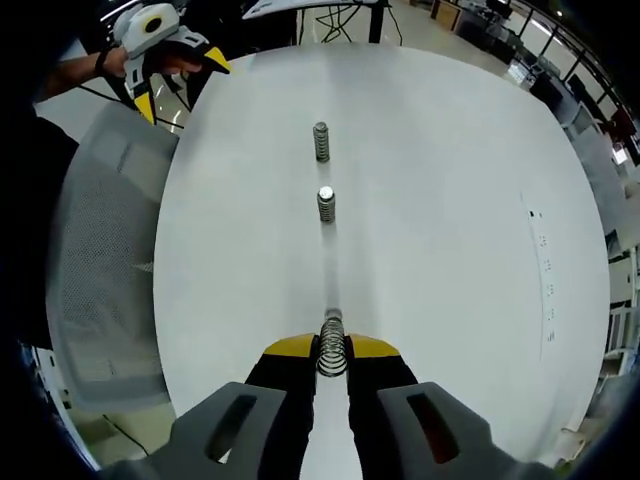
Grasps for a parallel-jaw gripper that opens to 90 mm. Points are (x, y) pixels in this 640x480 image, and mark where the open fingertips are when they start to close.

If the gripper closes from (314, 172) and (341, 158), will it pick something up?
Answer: No

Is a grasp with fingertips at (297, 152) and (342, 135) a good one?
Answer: Yes

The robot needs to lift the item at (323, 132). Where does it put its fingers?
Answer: [[305, 145], [337, 143]]

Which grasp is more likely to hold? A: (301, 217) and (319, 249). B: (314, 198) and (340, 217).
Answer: B

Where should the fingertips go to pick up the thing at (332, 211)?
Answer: [[307, 209], [345, 207]]

